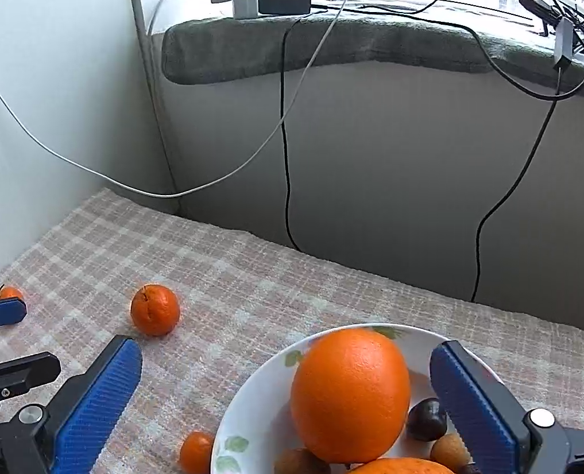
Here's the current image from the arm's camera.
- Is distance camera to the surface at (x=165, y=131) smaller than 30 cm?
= No
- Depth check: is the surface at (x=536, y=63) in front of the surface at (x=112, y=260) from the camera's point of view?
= Yes
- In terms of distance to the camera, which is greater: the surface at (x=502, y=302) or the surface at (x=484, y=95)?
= surface at (x=502, y=302)
